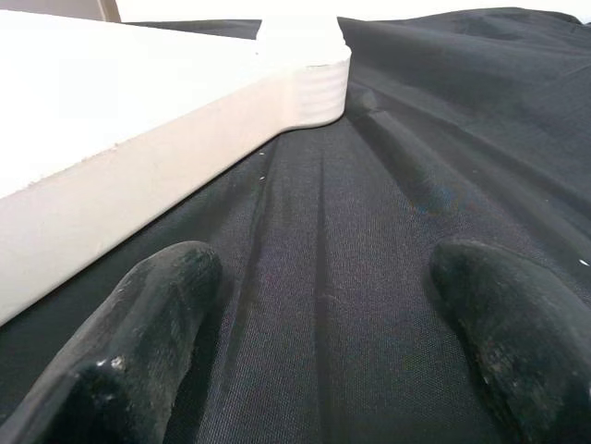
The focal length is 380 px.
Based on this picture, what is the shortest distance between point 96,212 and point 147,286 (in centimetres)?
5.4

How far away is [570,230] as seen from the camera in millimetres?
136

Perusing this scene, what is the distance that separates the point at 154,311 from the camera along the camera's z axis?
66mm

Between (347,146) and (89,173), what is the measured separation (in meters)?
0.132

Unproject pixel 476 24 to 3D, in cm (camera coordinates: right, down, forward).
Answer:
(19.5, -20.7, 39.9)

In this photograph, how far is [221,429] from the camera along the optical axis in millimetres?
77

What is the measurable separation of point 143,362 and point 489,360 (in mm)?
65

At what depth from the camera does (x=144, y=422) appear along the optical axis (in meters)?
0.061

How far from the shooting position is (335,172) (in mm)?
176

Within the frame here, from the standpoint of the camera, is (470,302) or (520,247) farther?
(520,247)

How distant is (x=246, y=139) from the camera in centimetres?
17.0

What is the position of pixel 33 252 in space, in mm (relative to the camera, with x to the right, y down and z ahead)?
(-70, 9, 98)

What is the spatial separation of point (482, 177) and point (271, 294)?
12.1 centimetres

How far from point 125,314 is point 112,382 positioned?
1.2 centimetres

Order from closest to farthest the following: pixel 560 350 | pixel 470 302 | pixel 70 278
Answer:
pixel 560 350 → pixel 470 302 → pixel 70 278

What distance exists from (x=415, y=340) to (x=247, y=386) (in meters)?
0.044

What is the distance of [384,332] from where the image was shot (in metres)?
0.098

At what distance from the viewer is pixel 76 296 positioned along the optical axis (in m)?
0.109

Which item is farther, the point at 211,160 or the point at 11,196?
the point at 211,160

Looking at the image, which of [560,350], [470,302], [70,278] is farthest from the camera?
[70,278]

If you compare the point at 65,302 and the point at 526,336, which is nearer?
the point at 526,336

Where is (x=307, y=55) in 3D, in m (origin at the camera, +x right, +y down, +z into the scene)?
(0.006, -0.083, 0.192)

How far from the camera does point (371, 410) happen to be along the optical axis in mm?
81
